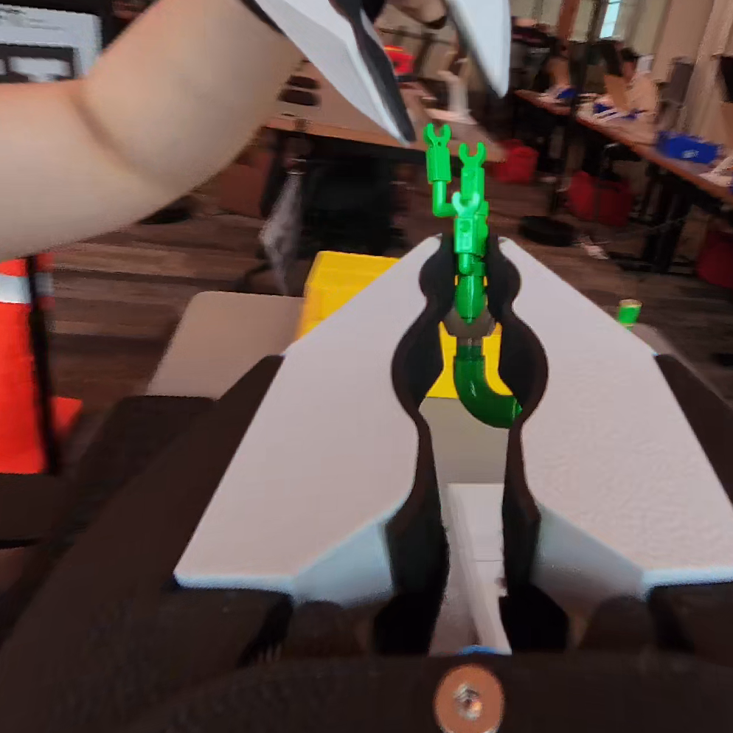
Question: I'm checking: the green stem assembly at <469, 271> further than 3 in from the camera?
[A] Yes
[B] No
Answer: A

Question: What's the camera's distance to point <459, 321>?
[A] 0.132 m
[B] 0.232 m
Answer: A

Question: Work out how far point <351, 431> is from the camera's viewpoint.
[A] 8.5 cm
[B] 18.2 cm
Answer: A

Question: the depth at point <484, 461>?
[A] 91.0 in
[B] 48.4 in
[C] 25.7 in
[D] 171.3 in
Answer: C

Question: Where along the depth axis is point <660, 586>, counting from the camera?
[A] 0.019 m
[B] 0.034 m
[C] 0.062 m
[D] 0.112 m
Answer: C

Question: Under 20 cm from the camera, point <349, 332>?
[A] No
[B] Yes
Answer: B

